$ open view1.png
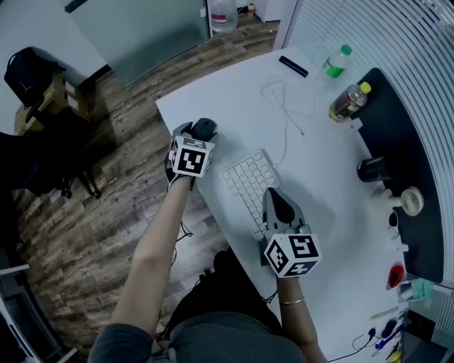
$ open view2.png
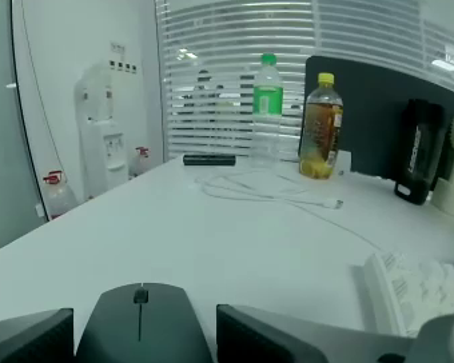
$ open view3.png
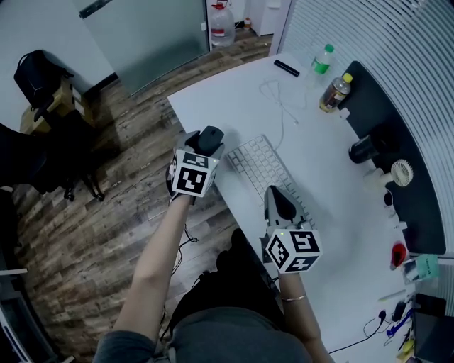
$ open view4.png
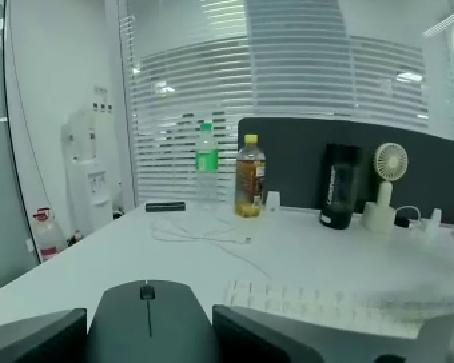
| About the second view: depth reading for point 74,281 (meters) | 0.109 |
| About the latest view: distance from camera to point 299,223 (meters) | 0.523 |
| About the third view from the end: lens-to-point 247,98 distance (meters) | 0.540 |
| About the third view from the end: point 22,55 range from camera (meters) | 0.789 |
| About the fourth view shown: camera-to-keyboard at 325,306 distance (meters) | 0.232 |
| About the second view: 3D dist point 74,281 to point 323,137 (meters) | 0.454 |
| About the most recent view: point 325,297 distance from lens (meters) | 0.250 |
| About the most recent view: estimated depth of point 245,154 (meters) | 0.526 |
